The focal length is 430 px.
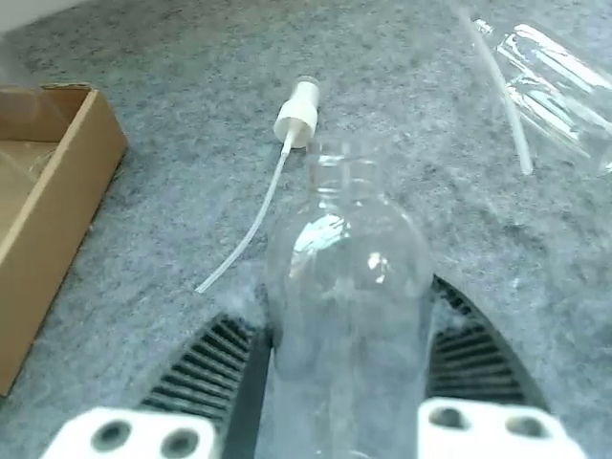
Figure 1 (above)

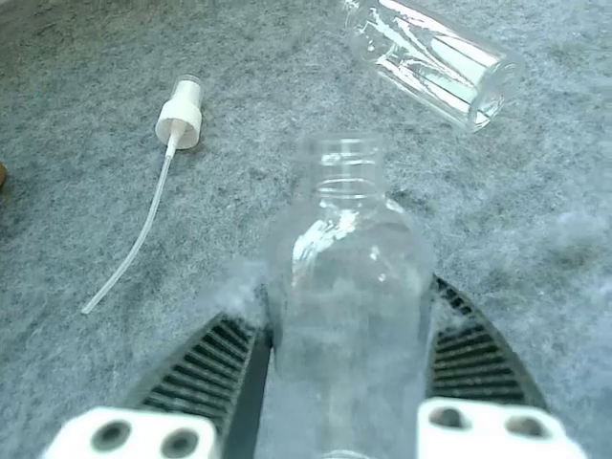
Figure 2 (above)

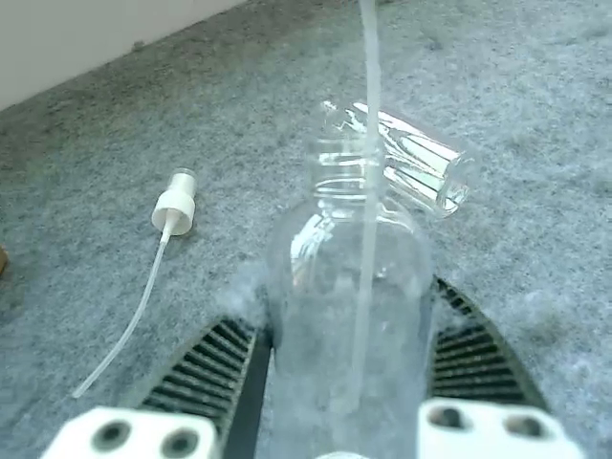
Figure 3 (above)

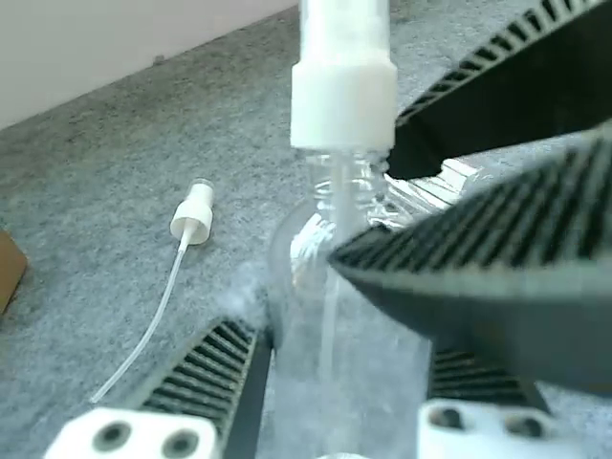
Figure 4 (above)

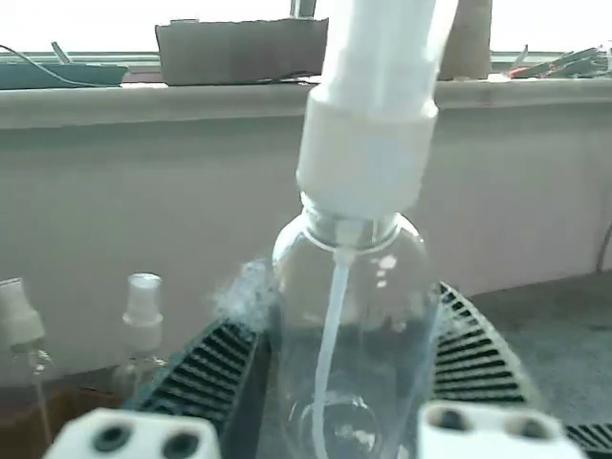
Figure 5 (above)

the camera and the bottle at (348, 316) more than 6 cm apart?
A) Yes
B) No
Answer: A
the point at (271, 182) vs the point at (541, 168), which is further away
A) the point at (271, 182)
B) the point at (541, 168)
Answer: B
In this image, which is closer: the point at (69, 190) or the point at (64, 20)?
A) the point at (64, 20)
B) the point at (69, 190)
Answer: B
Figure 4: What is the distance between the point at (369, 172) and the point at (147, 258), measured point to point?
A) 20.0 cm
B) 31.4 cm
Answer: A
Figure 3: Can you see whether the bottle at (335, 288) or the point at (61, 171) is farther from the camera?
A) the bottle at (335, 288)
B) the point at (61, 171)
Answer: B
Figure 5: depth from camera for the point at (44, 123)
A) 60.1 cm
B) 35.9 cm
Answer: B
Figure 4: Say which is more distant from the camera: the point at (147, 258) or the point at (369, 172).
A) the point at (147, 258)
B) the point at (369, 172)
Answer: A
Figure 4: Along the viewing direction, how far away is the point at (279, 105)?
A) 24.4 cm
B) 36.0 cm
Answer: B
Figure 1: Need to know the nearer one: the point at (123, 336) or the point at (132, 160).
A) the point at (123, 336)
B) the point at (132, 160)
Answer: A
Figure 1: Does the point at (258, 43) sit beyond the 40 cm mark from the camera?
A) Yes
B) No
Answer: B
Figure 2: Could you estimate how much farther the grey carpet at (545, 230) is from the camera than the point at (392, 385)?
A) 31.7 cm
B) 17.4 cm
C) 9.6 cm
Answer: C
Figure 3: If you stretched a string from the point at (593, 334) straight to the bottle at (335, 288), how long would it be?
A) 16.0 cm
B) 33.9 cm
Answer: A
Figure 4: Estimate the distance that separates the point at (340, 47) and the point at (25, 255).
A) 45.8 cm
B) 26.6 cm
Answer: B
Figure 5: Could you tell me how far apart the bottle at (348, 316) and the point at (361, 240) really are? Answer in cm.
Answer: 1.8 cm
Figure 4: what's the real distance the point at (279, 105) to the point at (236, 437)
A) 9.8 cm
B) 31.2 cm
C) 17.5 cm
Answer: B
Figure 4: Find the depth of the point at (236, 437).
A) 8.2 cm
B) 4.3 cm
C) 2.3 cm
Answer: A
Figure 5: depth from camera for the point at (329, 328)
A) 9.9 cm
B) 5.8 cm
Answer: A
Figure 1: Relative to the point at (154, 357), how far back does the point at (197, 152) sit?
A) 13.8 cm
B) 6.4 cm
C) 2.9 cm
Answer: B
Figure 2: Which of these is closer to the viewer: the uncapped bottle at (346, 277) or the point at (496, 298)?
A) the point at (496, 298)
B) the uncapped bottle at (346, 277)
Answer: B
